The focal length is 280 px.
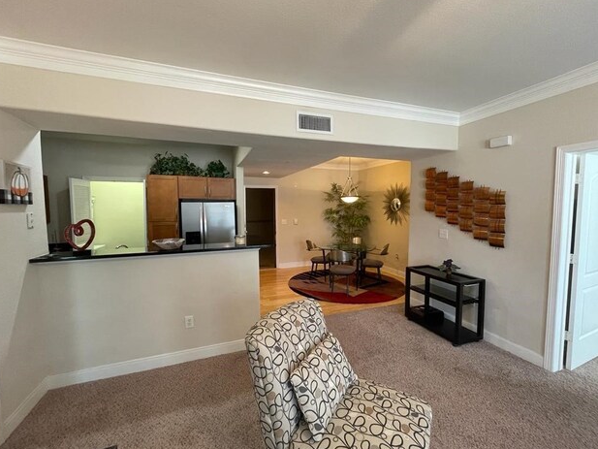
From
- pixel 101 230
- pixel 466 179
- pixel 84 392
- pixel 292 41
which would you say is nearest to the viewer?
pixel 292 41

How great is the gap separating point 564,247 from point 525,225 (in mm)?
359

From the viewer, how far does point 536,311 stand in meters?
2.69

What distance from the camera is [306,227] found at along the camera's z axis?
725cm

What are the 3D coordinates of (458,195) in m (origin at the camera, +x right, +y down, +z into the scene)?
(1.96, -0.36, 3.39)

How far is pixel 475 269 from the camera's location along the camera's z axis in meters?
3.27

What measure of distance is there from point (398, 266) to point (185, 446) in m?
5.48

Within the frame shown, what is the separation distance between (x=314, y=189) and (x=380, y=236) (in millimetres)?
2041

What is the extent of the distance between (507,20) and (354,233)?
19.3 feet

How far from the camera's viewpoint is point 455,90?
2.65 meters

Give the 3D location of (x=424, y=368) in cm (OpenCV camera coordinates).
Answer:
(117, 134, 259)

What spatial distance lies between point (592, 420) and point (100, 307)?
390cm

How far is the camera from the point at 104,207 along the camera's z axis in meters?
4.90

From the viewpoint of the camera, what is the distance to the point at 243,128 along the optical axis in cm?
247

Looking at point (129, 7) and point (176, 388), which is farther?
point (176, 388)

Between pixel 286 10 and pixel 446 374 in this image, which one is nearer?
pixel 286 10

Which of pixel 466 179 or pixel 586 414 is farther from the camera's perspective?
pixel 466 179

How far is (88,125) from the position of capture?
2.26 meters

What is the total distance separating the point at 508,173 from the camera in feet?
9.48

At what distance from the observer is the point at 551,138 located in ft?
8.29

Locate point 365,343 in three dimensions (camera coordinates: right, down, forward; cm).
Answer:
(74, 131, 306)

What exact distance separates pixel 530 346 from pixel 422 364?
1.11 metres

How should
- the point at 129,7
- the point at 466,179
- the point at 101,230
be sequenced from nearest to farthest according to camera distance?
1. the point at 129,7
2. the point at 466,179
3. the point at 101,230
